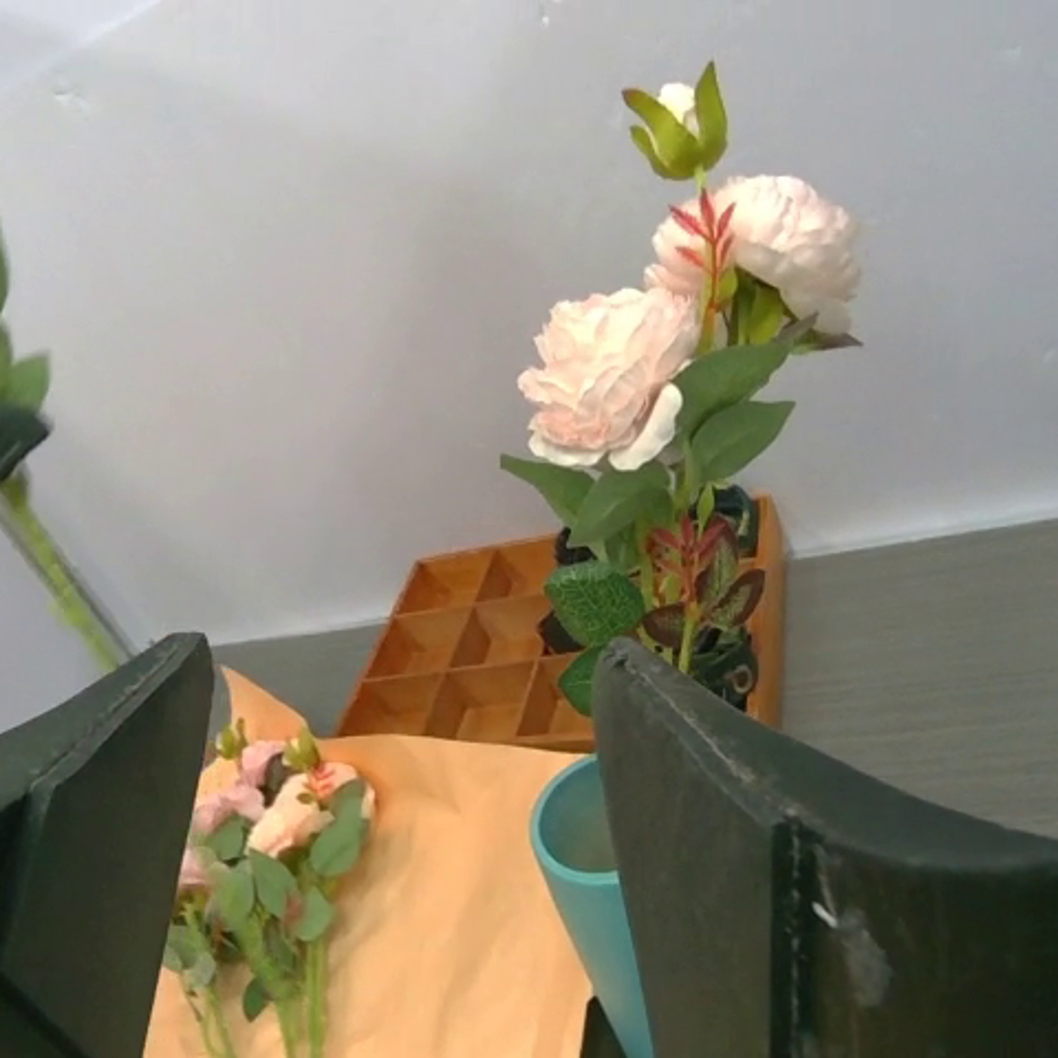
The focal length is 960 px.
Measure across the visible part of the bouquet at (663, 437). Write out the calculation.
Real size ≈ 20.3 cm
Endpoints: (581, 710), (743, 177)
Apparent size = √((743 - 581)² + (710 - 177)²) = 557 px
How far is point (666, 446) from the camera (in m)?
0.320
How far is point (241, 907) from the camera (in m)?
0.692
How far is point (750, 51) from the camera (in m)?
0.605
